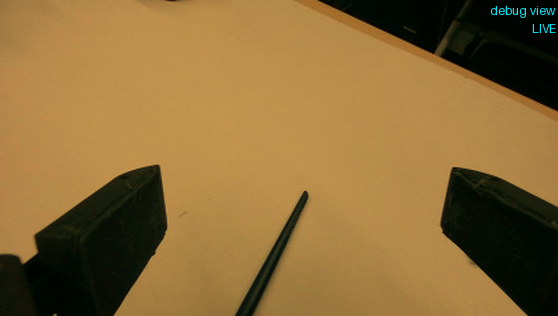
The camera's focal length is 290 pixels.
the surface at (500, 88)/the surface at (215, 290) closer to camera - the surface at (215, 290)
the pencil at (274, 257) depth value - 7 inches
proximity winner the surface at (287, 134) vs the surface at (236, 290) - the surface at (236, 290)
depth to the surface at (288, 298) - 6 inches
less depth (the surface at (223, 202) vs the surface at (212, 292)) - the surface at (212, 292)
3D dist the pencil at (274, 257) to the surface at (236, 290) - 1 inch
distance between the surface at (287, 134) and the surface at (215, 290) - 5 inches
